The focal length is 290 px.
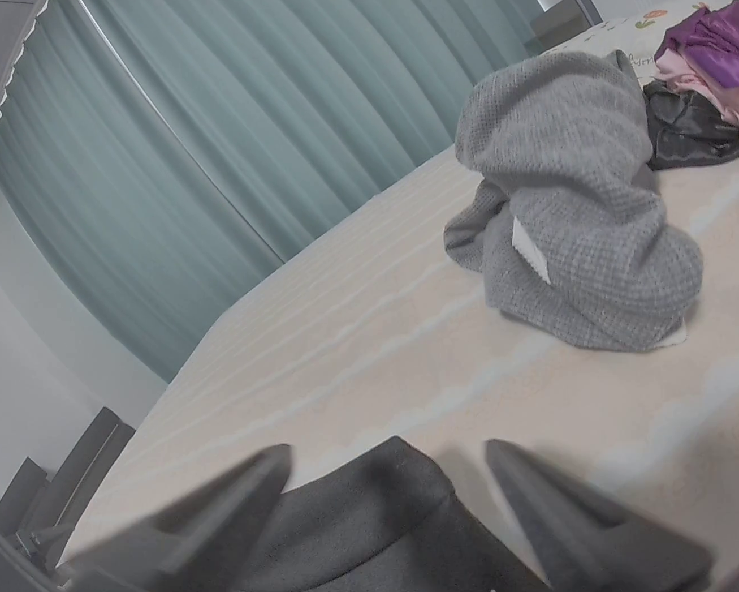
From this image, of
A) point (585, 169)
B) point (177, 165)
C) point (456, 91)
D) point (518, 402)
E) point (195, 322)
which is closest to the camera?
point (585, 169)

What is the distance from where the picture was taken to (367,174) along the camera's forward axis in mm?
1257

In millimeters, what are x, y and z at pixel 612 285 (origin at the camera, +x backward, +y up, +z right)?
(-89, 4, 90)

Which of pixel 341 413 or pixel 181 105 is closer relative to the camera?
pixel 341 413

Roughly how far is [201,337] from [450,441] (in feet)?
6.683

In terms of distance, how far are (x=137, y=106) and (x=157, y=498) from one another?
1.719 metres

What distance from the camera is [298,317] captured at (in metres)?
0.455

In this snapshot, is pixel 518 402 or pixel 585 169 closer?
pixel 585 169

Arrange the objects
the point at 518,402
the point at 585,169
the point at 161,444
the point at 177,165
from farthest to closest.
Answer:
1. the point at 177,165
2. the point at 161,444
3. the point at 518,402
4. the point at 585,169

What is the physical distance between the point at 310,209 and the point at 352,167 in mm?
278

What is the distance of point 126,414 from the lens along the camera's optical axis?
1.697 m

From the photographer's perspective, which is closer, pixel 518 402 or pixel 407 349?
pixel 518 402

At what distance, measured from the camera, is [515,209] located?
5.79 inches

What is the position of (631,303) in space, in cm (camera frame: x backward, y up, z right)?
(-8.5, -0.2, 9.7)

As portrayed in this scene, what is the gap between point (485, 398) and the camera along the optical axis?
0.140m

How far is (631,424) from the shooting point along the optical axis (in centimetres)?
8.2

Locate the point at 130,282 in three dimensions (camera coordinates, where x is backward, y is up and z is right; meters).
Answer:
(-1.605, 0.094, -1.561)

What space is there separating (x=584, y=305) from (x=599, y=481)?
0.234 feet

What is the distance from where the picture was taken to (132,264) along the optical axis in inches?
60.58

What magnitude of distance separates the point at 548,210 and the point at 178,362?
7.953ft

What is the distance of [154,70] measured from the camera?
1007mm

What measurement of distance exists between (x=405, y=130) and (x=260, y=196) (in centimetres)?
73.5

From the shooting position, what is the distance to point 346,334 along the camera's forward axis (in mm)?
299
